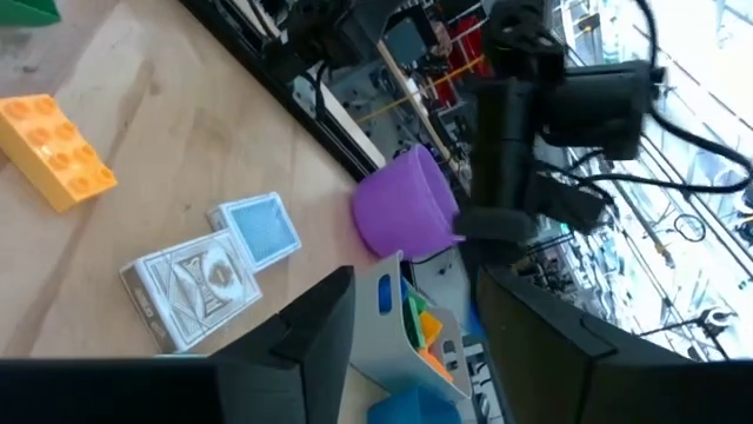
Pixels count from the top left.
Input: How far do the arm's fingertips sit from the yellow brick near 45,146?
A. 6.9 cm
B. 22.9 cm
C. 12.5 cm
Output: B
